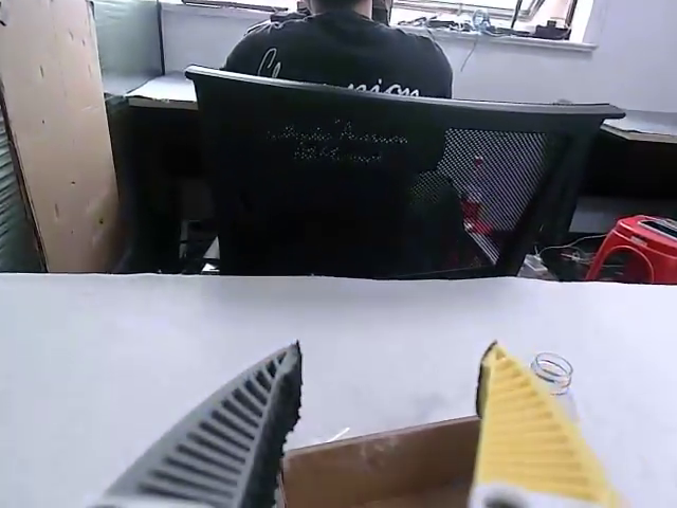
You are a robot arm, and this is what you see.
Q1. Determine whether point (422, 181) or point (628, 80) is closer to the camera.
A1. point (422, 181)

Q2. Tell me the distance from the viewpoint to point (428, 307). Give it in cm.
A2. about 48.4 cm

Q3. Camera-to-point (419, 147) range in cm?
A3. about 54.6 cm

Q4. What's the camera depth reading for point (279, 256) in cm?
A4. about 67.4 cm

